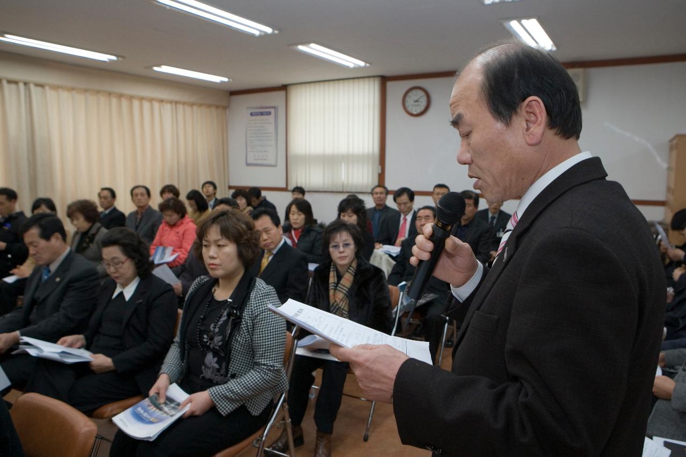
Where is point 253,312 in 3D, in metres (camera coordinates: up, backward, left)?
(-0.38, -2.12, 0.41)

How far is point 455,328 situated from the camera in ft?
14.2

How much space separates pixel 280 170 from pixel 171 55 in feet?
10.9

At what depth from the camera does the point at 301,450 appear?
9.35ft

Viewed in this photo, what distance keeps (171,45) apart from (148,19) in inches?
42.5

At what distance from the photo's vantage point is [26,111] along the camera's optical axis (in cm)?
691

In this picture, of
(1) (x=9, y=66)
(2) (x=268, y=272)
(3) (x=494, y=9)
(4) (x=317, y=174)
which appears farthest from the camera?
(4) (x=317, y=174)

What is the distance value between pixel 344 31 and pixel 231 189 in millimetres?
5659

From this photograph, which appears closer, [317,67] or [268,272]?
[268,272]

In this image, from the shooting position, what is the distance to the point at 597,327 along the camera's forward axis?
2.19ft

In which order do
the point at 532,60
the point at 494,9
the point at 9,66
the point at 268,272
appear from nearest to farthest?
1. the point at 532,60
2. the point at 268,272
3. the point at 494,9
4. the point at 9,66

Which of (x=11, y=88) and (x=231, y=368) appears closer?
(x=231, y=368)

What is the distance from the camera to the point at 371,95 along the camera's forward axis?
8125mm

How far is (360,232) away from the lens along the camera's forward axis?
334cm

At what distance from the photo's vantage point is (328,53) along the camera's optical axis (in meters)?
6.45

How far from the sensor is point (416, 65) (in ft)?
23.2

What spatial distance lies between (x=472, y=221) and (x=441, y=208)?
402 centimetres

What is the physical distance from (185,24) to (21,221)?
9.32 feet

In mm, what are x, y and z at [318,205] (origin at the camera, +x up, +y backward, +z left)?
(430, -8875, 466)

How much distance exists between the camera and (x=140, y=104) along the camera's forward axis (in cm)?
838

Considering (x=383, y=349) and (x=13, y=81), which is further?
(x=13, y=81)

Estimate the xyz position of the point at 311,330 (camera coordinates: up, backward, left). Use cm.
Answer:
(-22, -100, 7)

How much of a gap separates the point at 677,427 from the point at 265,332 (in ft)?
6.09
